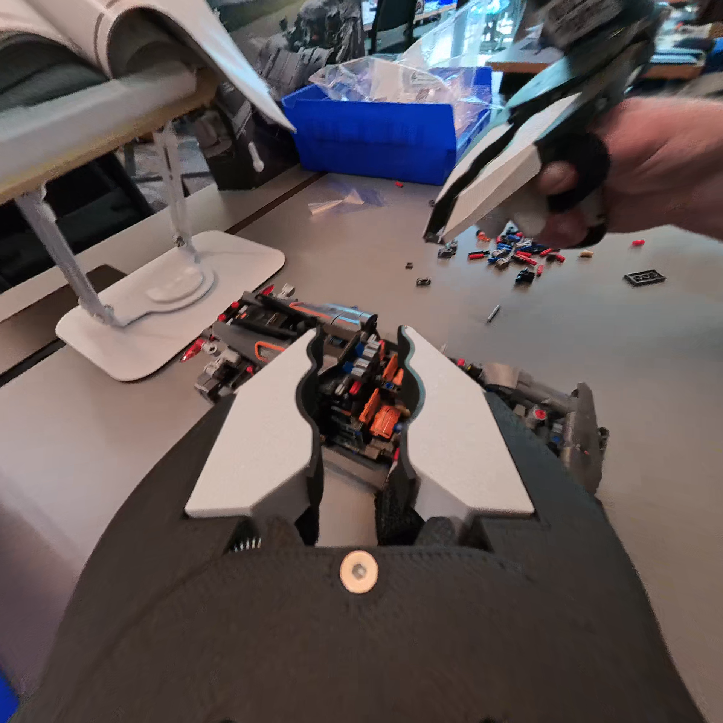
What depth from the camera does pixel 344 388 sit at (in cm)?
19.9

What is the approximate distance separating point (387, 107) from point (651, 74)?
140.6 cm

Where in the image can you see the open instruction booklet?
(219, 51)

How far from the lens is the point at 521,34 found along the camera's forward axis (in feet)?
5.566

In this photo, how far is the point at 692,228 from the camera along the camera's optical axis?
0.219 metres

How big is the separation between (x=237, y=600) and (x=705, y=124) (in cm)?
31.3

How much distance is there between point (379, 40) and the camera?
1804mm

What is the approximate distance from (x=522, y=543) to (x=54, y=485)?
1.025 ft

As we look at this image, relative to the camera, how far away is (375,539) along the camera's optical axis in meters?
0.186

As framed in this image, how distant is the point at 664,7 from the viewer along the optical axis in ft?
0.589

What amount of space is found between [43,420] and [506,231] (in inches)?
20.14

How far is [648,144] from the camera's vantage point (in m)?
0.185

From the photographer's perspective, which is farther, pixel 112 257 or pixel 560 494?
pixel 112 257

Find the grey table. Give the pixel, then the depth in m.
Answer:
[352, 242], 0.395 m

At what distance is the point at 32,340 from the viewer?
325 mm

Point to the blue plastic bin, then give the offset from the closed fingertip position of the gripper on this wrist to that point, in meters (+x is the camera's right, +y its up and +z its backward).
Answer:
(375, 137), offset (0.021, 0.322, -0.305)

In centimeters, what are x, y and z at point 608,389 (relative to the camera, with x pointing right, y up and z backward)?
(19.2, -2.2, -23.6)

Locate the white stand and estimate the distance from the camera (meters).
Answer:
[172,305], 0.330 meters

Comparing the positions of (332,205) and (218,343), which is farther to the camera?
(332,205)

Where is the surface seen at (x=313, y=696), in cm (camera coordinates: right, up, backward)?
(-0.6, -4.2, -3.8)

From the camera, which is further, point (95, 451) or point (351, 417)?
point (95, 451)
